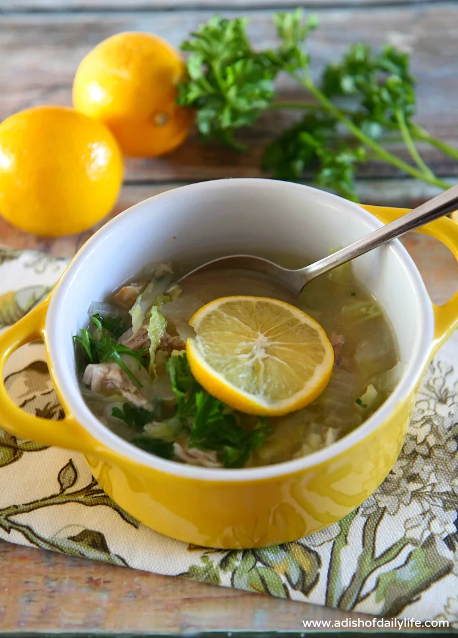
Query: The whole lemon at pixel (134, 92) from the bunch of fresh parsley at pixel (325, 118), distance?
Result: 4.3 inches
Query: If you measured straight from the white ceramic rim at pixel (249, 471) to the shredded chicken piece at pixel (112, 382) with a ruler, what would you get?
Result: 3.0 inches
Query: From where this photo was taken, how far away is the whole lemon at pixel (134, 92)?
Result: 18.5 inches
Query: How far would I have to move to get from the spot at pixel (413, 477) to the spot at pixel (162, 20) in a straight line?
Result: 14.4 inches
